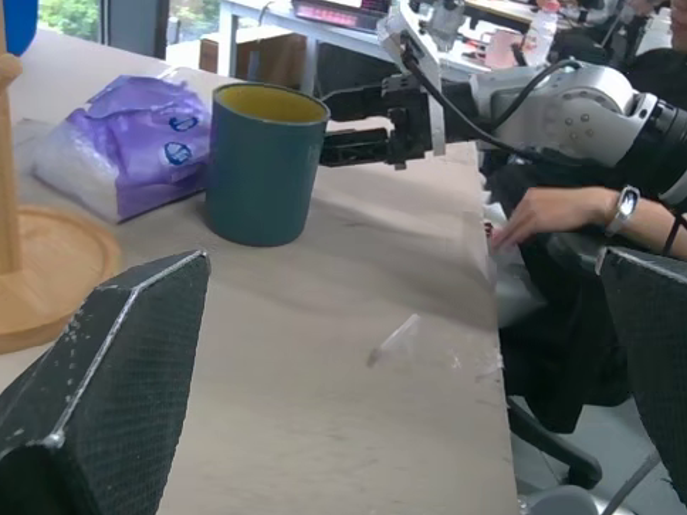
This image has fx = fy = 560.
Prompt: Give an estimate of the distance between point (x=203, y=292) and point (x=94, y=304). (in m) Just the number.
Response: 0.03

Prompt: Is point (x=94, y=304) farther from the camera than point (x=173, y=168), or is it the other way around?
Response: point (x=173, y=168)

Prompt: Quick check: how far is point (x=670, y=403) from point (x=173, y=168)? (in m) Just the number.
Response: 0.37

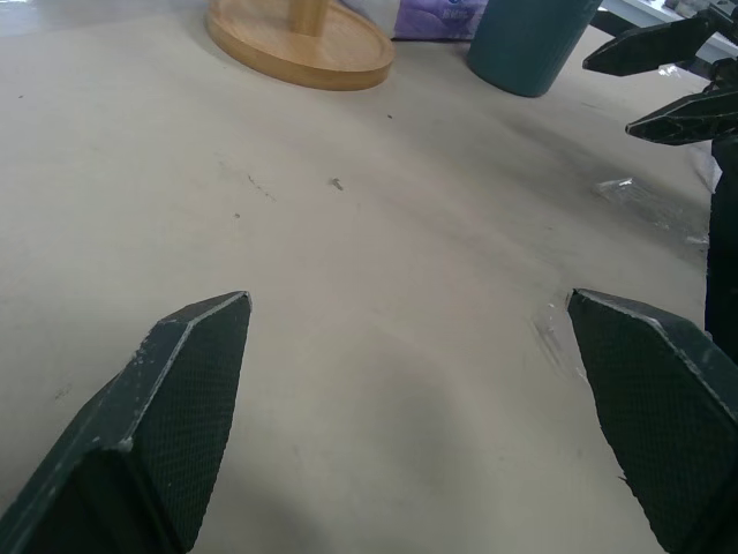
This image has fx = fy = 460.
Prompt: Give an estimate of the distance between point (x=210, y=436) and point (x=446, y=264). (in m) Just the number.
Response: 0.13

Prompt: Is point (x=446, y=264) farther from the camera than point (x=210, y=436), or is it the other way around?
Response: point (x=446, y=264)

Prompt: Quick check: how far is point (x=397, y=480) from point (x=114, y=411)? (in m) Just the number.
Response: 0.08

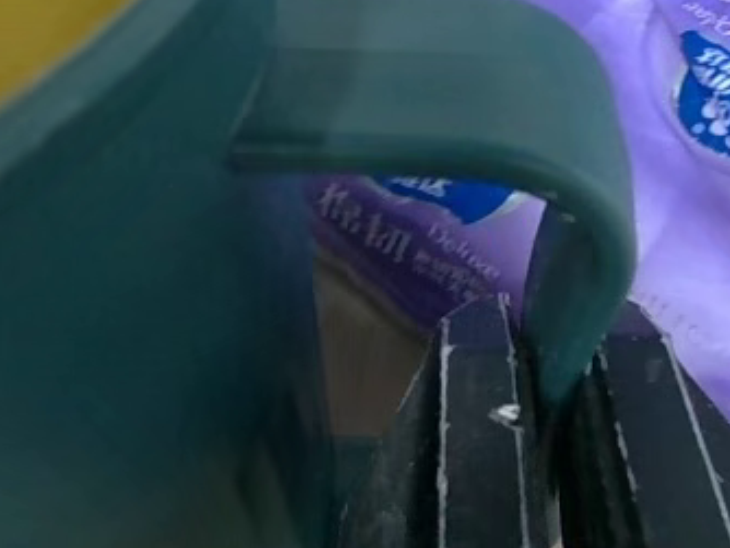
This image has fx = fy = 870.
Prompt: Give an estimate of the distance between point (x=707, y=433) and point (x=490, y=479). (in m) Just the number.
Response: 0.02

Prompt: Is point (x=438, y=276) farther from the camera than point (x=490, y=479), or is it the other way around?
Response: point (x=438, y=276)

Prompt: Quick check: how far is point (x=462, y=55) from point (x=438, y=276)? (in m) Just the number.
Response: 0.07

